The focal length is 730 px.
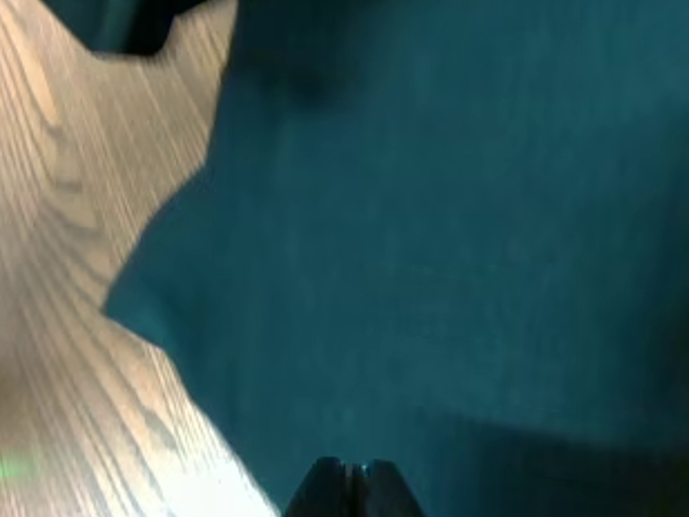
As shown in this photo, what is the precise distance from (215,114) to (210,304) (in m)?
0.081

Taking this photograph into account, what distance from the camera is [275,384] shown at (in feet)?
0.863

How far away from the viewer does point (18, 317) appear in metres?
0.382

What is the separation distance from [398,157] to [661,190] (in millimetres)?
85

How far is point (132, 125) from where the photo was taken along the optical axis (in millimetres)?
341

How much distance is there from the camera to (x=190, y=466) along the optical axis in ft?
0.955

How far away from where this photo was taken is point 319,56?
263 mm

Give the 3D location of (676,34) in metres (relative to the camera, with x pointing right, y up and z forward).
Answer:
(0.086, 0.058, 0.184)

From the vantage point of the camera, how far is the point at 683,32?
0.600 ft

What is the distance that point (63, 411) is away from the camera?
13.72 inches

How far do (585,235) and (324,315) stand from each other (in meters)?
0.095

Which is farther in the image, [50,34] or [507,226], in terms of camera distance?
[50,34]

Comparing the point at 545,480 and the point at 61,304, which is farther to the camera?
the point at 61,304

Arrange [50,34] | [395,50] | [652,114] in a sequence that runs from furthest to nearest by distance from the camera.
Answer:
1. [50,34]
2. [395,50]
3. [652,114]

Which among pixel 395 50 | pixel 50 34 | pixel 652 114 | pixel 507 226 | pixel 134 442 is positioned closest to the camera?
pixel 652 114

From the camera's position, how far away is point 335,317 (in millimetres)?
249

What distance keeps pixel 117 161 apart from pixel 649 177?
247mm

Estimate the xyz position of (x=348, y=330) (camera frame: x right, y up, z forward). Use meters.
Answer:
(0.002, -0.024, 0.245)

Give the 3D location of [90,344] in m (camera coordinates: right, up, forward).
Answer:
(-0.119, -0.040, 0.341)

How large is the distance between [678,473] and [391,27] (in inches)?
6.35

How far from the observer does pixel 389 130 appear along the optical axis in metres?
0.242

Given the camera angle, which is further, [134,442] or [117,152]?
[117,152]

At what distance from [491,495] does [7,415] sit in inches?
10.87
